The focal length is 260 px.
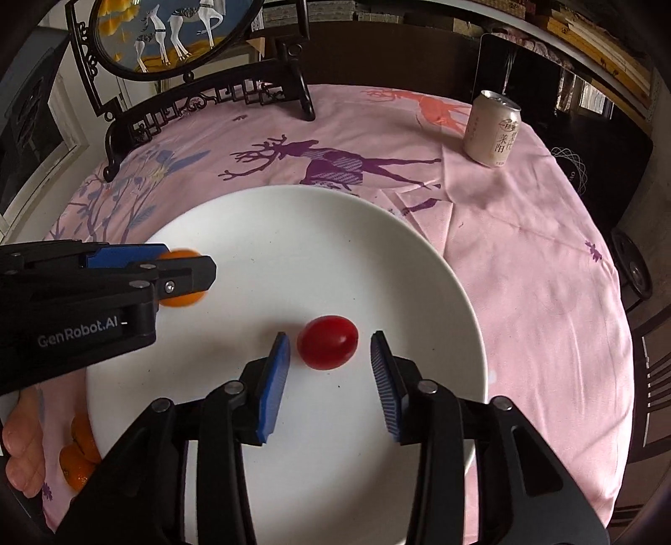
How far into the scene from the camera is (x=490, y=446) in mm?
53

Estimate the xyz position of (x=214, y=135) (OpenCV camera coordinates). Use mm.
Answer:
(-179, -212, 324)

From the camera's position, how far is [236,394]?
0.239 ft

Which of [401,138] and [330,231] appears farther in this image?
[401,138]

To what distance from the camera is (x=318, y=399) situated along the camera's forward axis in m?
0.13

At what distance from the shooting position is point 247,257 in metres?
0.18

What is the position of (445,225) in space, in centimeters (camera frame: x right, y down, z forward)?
(9.4, -4.0, 19.7)

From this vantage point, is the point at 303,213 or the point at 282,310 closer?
the point at 282,310

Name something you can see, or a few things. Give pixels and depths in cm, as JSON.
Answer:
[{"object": "can", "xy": [493, 128], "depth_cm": 21.7}, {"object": "pink tablecloth", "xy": [524, 252], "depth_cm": 18.1}]

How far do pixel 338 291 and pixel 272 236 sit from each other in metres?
0.07

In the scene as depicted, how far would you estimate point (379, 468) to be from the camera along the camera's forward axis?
10.8 cm

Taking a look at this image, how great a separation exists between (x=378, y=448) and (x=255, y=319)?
109 mm

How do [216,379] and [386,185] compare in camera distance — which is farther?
[386,185]

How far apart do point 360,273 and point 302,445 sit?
114 millimetres

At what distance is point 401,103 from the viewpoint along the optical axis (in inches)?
14.41

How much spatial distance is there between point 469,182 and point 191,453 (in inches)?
13.20

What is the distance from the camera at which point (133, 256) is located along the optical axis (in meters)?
0.12

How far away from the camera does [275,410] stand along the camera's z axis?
0.08 meters
